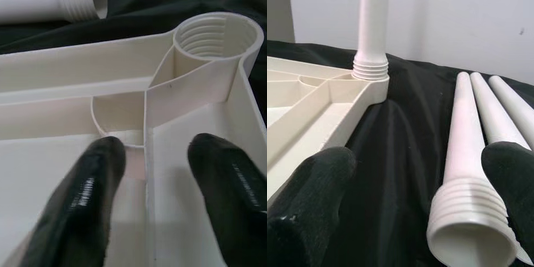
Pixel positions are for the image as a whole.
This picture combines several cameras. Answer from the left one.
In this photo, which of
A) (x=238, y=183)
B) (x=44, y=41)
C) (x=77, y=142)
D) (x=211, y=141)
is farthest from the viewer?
(x=44, y=41)

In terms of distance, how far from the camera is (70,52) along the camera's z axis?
0.174 m

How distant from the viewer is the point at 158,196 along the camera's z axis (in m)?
0.112

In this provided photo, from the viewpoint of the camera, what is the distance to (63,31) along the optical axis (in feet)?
0.755

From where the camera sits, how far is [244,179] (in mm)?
62

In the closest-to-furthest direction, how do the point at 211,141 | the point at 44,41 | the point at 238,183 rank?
1. the point at 238,183
2. the point at 211,141
3. the point at 44,41

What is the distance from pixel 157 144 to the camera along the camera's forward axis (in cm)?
14.0

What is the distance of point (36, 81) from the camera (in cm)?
19.1

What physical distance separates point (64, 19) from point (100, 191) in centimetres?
24.7

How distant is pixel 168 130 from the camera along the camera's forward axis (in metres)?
0.147

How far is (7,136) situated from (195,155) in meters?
0.143

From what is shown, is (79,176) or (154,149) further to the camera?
(154,149)

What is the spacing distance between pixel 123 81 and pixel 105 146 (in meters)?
0.112

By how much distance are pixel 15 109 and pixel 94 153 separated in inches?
4.16

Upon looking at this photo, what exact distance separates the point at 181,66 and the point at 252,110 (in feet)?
0.187

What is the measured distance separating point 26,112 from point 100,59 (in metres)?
0.067

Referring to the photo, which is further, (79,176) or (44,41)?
(44,41)

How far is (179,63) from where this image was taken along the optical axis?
0.501 ft

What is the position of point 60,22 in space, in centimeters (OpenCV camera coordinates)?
(-8.2, -12.6, 25.5)

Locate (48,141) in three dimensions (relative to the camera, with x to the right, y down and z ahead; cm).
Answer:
(-6.1, 0.6, 16.4)

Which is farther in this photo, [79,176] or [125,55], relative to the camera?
[125,55]

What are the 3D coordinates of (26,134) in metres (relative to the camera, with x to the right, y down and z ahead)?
(-0.079, 0.001, 0.167)

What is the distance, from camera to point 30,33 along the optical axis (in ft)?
0.806
